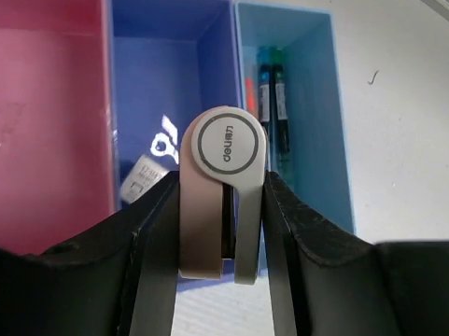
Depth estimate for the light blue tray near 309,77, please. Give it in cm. 27.3 cm
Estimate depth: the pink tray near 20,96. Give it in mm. 232 mm
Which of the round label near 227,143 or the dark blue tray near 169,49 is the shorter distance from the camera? the round label
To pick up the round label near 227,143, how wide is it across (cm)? 2.1 cm
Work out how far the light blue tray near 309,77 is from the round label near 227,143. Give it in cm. 16.4 cm
